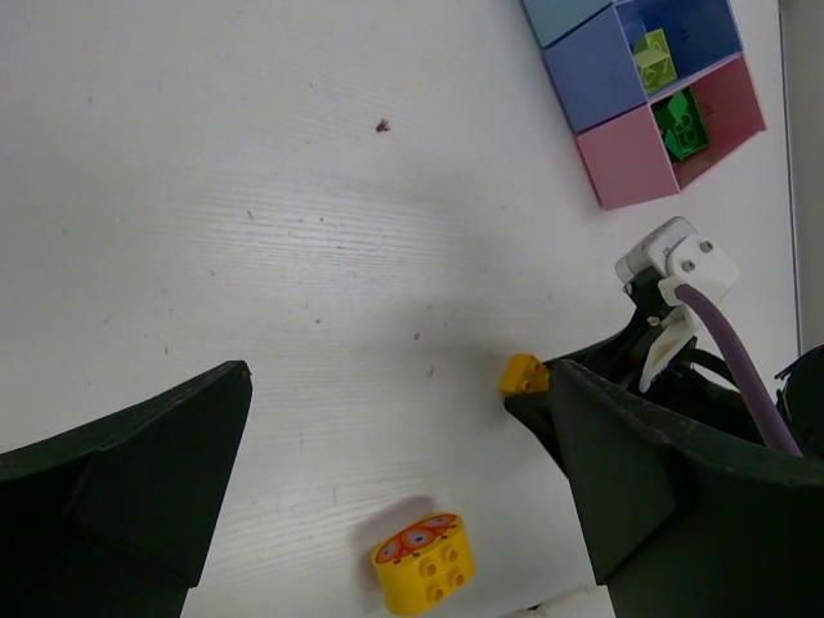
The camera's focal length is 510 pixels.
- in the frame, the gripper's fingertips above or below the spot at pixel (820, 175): Below.
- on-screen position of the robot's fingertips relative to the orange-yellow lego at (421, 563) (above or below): Above.
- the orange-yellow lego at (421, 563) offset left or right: Right: 0.9 cm.
